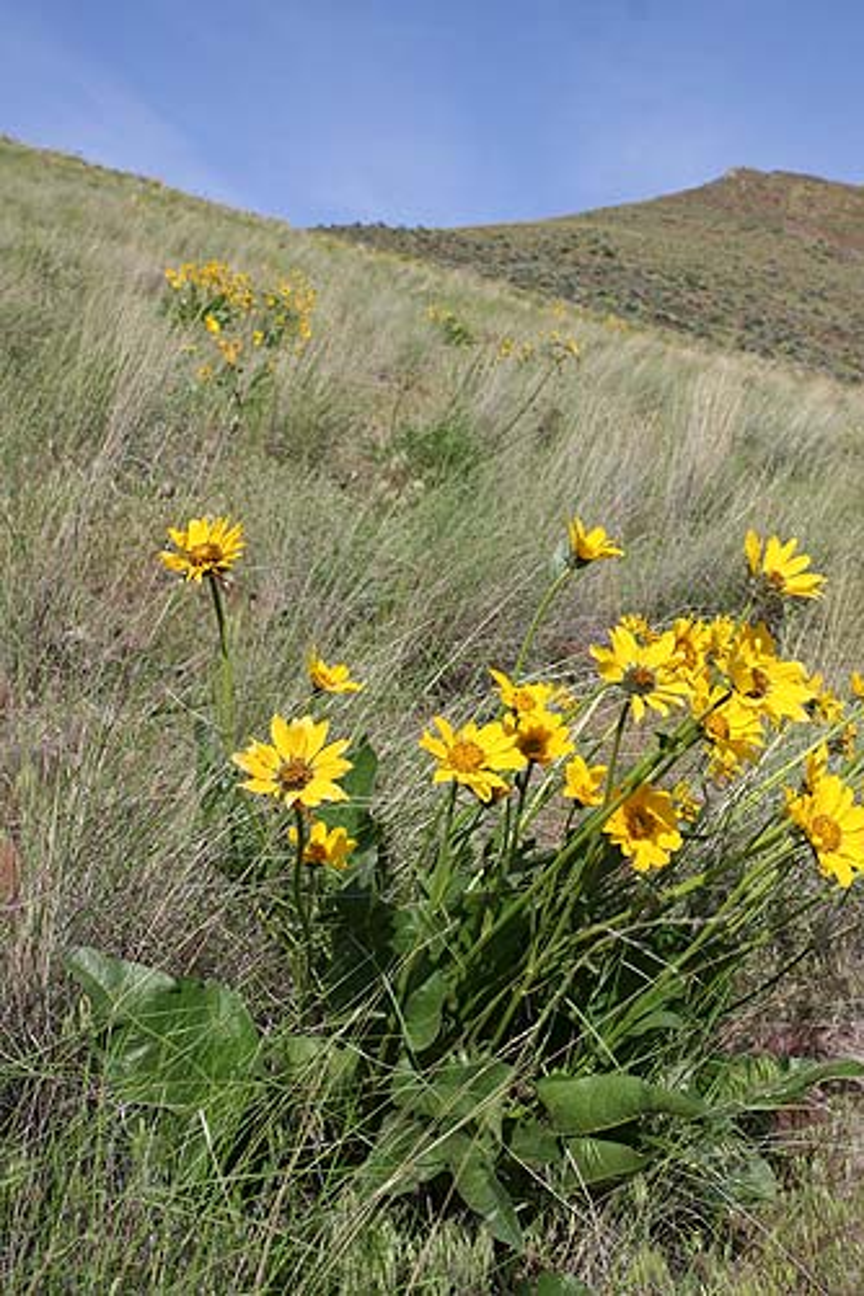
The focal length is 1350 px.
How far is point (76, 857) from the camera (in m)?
0.936
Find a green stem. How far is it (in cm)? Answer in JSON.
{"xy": [303, 914], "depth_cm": 85.5}
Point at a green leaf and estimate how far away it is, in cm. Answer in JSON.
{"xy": [169, 1033], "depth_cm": 84.9}
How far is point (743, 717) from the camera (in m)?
0.845
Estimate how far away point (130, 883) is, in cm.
94.5
